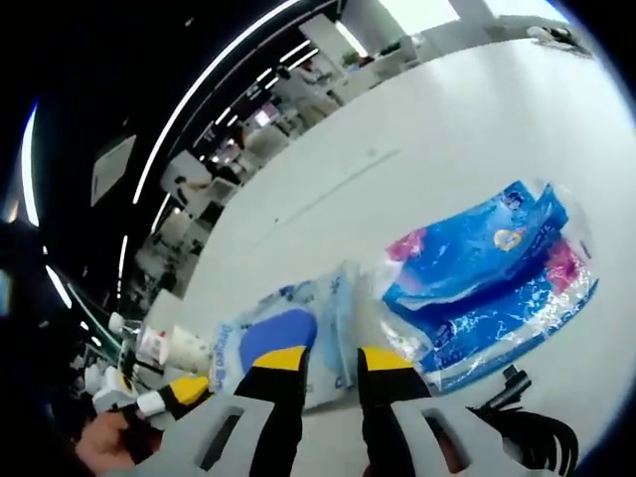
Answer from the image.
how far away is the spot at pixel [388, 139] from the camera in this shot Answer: about 29.2 centimeters
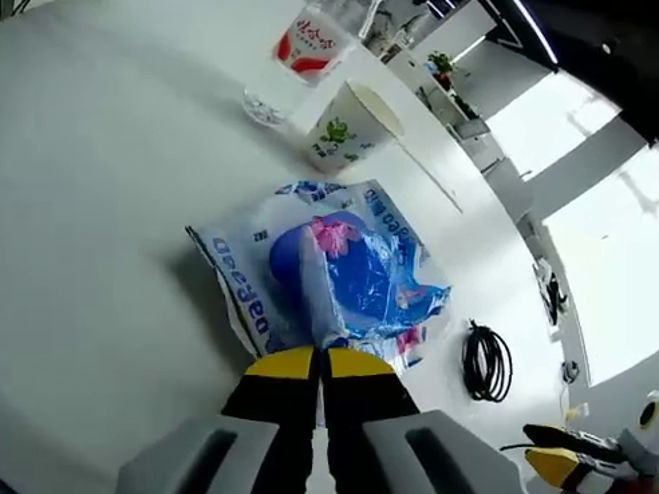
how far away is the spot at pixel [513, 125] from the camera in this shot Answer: about 332.9 centimeters
